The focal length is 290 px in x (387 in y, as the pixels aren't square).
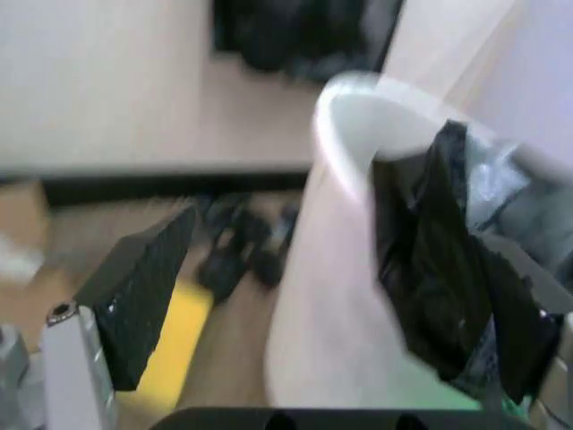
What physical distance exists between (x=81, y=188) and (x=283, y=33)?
1.095 feet

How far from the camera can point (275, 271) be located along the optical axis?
1.601ft

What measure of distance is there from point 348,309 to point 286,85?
35.8 centimetres

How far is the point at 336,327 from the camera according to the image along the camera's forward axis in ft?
0.73

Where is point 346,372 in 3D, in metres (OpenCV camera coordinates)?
(0.047, 0.089, 0.224)

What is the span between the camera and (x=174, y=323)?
1.162ft

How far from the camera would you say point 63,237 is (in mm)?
400

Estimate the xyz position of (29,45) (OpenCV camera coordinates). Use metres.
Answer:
(-0.282, -0.143, 0.315)

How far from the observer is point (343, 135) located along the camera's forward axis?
12.41 inches

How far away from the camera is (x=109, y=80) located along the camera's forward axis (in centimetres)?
36.6

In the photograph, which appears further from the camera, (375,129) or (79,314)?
(375,129)

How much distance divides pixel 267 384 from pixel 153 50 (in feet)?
1.17

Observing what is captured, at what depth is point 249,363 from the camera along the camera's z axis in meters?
0.38

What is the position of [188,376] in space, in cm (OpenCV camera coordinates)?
(-11.8, 14.4, 35.0)

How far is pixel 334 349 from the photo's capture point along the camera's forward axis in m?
0.23

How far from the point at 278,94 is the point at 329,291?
34.0 centimetres

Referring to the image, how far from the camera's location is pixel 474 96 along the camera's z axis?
2.396 ft

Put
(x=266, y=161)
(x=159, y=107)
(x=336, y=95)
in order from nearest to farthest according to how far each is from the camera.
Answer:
(x=336, y=95) < (x=159, y=107) < (x=266, y=161)

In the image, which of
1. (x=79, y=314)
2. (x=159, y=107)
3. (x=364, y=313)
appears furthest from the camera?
(x=159, y=107)

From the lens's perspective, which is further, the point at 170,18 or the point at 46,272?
the point at 170,18

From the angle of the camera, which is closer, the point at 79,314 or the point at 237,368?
the point at 79,314

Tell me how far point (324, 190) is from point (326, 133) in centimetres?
3.4

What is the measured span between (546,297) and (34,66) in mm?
458
